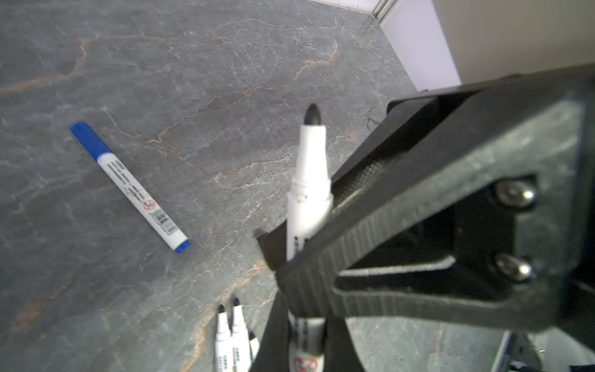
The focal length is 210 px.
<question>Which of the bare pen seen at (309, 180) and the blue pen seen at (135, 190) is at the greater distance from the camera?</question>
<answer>The blue pen.</answer>
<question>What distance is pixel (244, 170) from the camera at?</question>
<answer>Around 24.9 cm.</answer>
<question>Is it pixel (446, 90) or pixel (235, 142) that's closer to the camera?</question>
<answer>Pixel (446, 90).</answer>
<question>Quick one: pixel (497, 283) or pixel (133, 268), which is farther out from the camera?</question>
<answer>Pixel (133, 268).</answer>
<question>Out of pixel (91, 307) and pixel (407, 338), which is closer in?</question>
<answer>Pixel (91, 307).</answer>
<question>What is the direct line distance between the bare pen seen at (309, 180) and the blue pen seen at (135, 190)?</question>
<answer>Around 19.3 cm.</answer>
